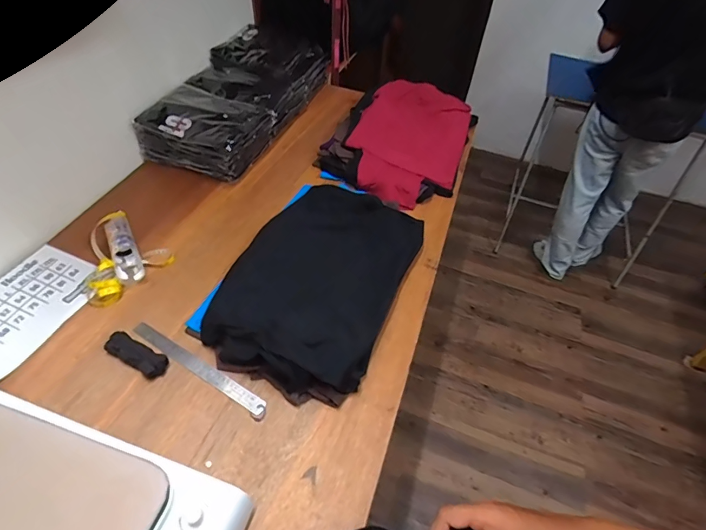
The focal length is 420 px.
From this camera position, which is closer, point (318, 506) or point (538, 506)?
point (318, 506)

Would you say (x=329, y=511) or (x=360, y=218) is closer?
(x=329, y=511)

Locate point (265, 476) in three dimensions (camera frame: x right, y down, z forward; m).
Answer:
(-0.149, 0.361, 0.711)

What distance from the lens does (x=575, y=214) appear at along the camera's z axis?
1.861 metres

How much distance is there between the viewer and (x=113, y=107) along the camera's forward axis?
1.287 metres

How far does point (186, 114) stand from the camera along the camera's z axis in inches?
45.58

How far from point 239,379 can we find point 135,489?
0.816 feet

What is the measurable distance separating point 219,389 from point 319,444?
0.215 meters

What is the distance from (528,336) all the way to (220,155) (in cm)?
152.7

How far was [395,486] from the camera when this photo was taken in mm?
1402

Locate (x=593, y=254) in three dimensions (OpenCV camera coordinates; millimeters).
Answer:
(1282, -53, 2221)

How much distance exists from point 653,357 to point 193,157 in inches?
83.83

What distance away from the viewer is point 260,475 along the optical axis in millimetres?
712

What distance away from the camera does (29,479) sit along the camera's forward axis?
60.4 cm

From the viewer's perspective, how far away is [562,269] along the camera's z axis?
2094 millimetres

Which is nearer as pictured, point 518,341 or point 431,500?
point 431,500

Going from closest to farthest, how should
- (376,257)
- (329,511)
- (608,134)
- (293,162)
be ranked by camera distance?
(329,511) → (376,257) → (293,162) → (608,134)

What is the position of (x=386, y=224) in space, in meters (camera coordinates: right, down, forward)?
(0.085, -0.103, 1.047)

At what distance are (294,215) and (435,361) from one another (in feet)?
3.409

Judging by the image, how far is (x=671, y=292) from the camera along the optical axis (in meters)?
2.257

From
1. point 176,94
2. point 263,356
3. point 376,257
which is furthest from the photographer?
point 176,94

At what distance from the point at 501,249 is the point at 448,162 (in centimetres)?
98.7

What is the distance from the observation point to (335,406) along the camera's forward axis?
0.784 m
